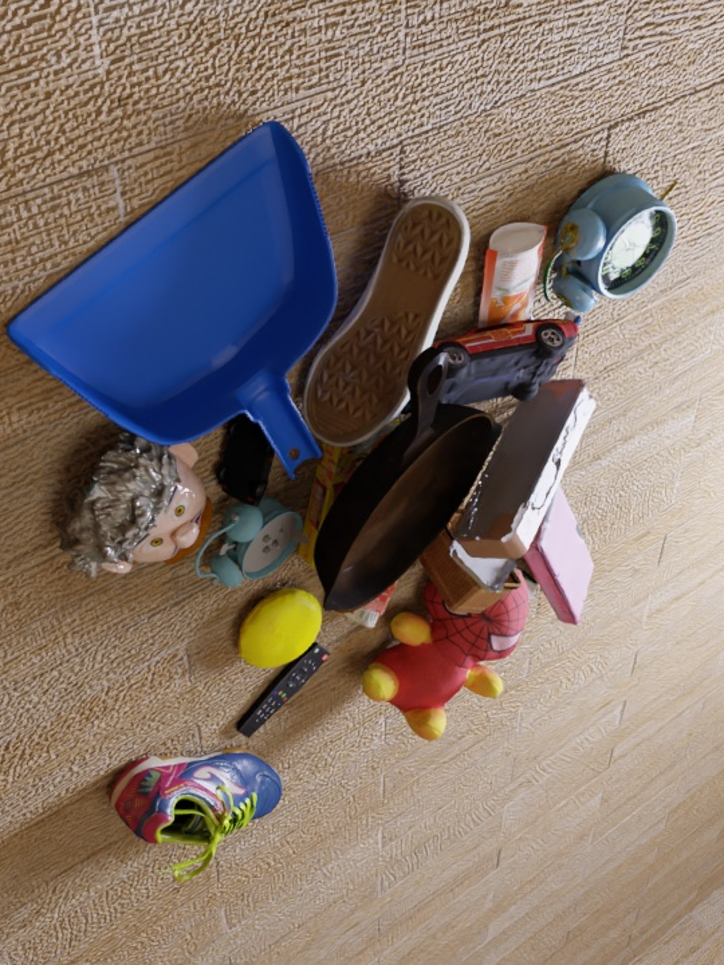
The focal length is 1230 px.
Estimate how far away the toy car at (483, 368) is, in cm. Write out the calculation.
Edge pixels: (409, 370), (566, 354)
True size ≈ 14.9 cm
Size in the image = √((566 - 409)² + (370 - 354)²) = 158 px
Distance = focal length · true size / size in the image = 1230 · 14.9 / 158 = 116.0 cm
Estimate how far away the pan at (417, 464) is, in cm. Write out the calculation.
Edge pixels: (456, 405), (330, 610)
True size ≈ 21.1 cm
Size in the image = √((456 - 330)² + (610 - 405)²) = 241 px
Distance = focal length · true size / size in the image = 1230 · 21.1 / 241 = 107.7 cm
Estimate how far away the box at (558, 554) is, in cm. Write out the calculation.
Edge pixels: (559, 485), (575, 623)
True size ≈ 16.3 cm
Size in the image = √((575 - 559)² + (623 - 485)²) = 139 px
Distance = focal length · true size / size in the image = 1230 · 16.3 / 139 = 144.2 cm
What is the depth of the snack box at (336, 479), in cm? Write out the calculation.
Edge pixels: (398, 415), (307, 561)
True size ≈ 16.4 cm
Size in the image = √((398 - 307)² + (561 - 415)²) = 172 px
Distance = focal length · true size / size in the image = 1230 · 16.4 / 172 = 117.3 cm
